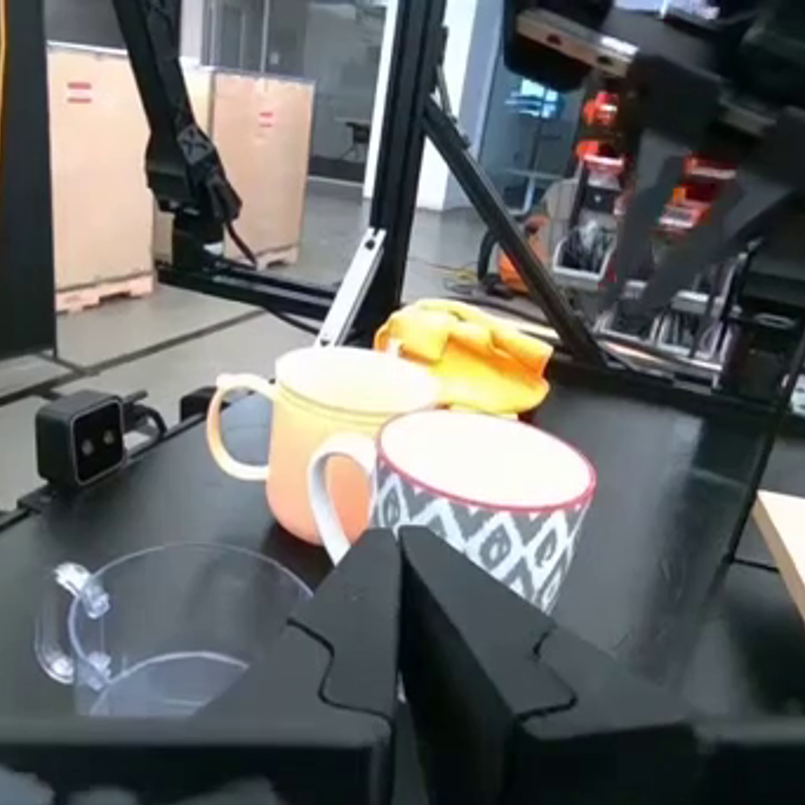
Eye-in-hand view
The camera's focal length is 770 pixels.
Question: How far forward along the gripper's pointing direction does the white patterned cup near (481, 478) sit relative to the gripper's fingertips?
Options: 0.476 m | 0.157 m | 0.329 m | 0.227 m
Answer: 0.157 m

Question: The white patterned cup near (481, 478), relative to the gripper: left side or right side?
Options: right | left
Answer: right

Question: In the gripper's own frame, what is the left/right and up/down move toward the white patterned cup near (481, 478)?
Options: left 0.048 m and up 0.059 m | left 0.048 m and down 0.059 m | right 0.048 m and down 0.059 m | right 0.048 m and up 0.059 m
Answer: right 0.048 m and down 0.059 m

